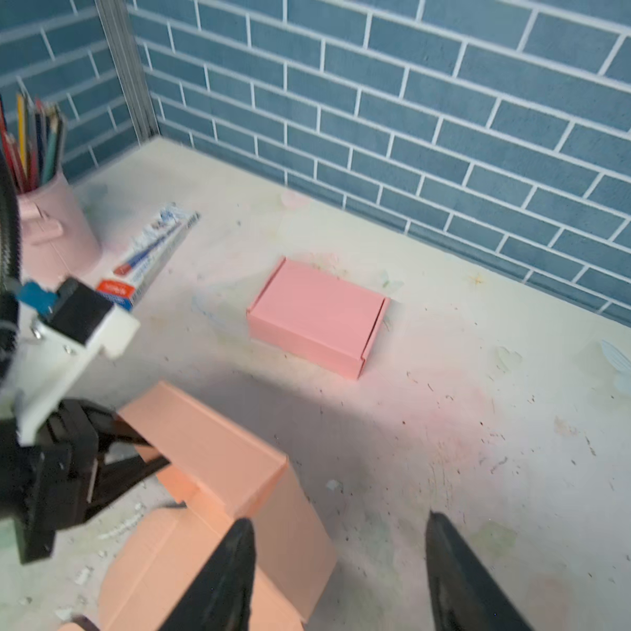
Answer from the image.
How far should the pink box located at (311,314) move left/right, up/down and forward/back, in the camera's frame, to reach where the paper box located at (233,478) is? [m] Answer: left by 0.024 meters, down by 0.090 meters, back by 0.249 meters
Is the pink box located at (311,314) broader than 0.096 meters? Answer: yes
